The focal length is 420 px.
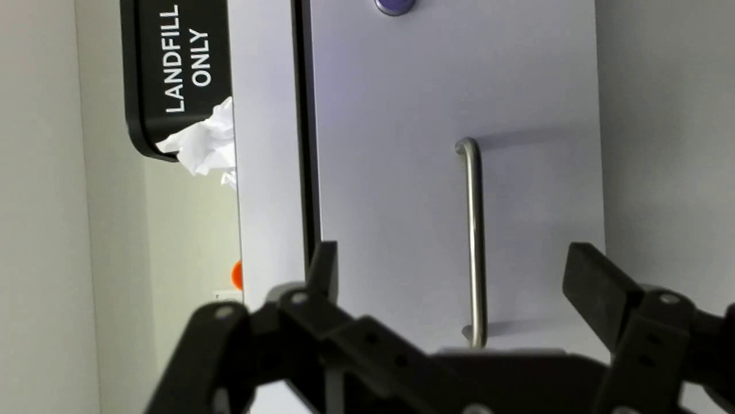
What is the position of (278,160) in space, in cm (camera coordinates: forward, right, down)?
(24.9, -5.5, -2.8)

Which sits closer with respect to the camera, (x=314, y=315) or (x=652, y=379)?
(x=652, y=379)

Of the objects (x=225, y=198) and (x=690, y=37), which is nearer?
(x=690, y=37)

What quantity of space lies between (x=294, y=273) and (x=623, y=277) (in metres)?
0.17

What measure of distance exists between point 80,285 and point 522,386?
3.231 feet

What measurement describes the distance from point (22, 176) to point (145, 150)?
44.8 centimetres

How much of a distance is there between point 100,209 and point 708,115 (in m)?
0.99

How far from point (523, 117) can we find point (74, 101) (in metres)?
0.93

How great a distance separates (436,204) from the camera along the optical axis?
23.4cm

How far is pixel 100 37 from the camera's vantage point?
2.865ft

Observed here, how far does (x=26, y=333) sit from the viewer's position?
2.329 feet

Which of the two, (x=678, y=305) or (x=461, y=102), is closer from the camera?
(x=678, y=305)

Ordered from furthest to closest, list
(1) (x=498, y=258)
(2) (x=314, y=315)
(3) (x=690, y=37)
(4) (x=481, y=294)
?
(3) (x=690, y=37), (1) (x=498, y=258), (4) (x=481, y=294), (2) (x=314, y=315)

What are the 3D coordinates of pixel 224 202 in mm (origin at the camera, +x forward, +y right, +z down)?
(896, -311, -11)

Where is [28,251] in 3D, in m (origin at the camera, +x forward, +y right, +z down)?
(0.721, -0.586, 0.074)

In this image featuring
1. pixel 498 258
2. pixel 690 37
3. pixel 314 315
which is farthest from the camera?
pixel 690 37

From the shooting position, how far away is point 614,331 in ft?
0.42

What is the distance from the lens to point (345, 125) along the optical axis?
233mm

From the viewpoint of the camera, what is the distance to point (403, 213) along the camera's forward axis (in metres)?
0.23

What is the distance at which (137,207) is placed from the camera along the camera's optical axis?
883 mm

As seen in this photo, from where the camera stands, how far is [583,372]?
90 millimetres

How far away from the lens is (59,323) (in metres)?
0.79

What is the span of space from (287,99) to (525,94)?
5.38 inches
